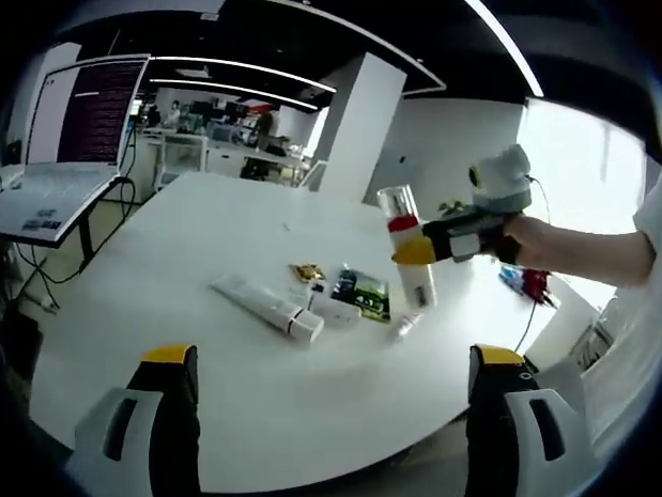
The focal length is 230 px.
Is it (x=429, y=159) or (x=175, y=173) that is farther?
(x=429, y=159)

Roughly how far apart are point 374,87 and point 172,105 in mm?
4703

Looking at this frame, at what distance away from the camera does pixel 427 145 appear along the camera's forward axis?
2996 millimetres

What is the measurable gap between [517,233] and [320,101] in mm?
6580

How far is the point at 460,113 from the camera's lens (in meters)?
2.43

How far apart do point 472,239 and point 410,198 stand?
90 millimetres

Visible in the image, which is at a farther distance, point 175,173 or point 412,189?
point 412,189

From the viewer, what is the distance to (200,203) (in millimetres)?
625

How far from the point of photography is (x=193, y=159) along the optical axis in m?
1.55

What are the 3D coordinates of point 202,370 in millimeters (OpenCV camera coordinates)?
(-147, 140, 201)

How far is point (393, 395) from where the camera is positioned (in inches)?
9.65

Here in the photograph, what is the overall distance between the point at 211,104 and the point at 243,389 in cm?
587.5

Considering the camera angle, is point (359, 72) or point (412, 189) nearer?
point (359, 72)

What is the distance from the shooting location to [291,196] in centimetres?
101.9

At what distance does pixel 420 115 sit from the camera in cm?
310.3

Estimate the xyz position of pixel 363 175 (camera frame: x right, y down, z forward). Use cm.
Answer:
(46.0, -104.4, 311.7)

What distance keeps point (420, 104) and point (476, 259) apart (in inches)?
130.40

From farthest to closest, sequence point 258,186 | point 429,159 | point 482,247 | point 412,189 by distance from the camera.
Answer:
point 412,189 → point 429,159 → point 258,186 → point 482,247

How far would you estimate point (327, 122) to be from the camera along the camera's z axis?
291.3 centimetres

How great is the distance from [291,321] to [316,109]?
260.12 inches

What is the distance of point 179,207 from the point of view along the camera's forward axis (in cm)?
54.7

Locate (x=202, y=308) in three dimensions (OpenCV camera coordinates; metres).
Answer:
(-0.188, 0.088, 0.285)

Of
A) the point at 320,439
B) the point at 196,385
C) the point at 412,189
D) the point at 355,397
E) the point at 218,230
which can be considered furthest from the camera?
the point at 412,189
